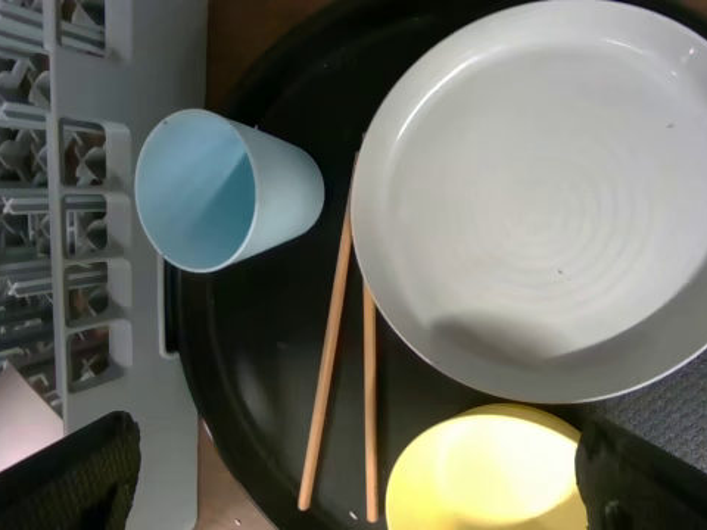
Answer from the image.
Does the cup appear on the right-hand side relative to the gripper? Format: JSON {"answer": false}
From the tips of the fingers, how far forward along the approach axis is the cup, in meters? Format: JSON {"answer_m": 0.196}
